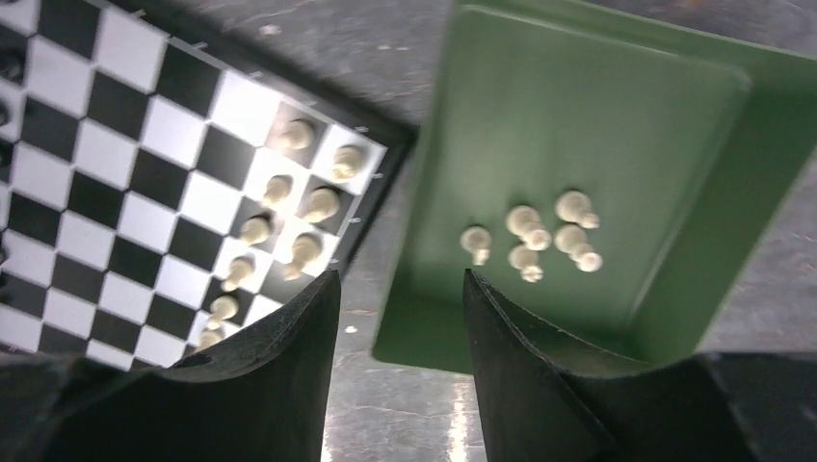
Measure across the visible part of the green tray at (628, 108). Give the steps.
Real span ≈ 18.6 cm
Edge pixels: (415, 166), (755, 243)
Span in the image = √((755 - 415)² + (243 - 166)²) = 349 px
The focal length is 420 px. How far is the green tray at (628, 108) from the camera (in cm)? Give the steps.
Distance = focal length · real span / span in the image = 420 · 18.6 / 349 = 22.4 cm
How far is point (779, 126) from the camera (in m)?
0.210
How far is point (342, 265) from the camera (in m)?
0.268
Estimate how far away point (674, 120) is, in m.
0.242
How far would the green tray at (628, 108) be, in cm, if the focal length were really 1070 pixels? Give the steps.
Distance = focal length · real span / span in the image = 1070 · 18.6 / 349 = 57.0 cm
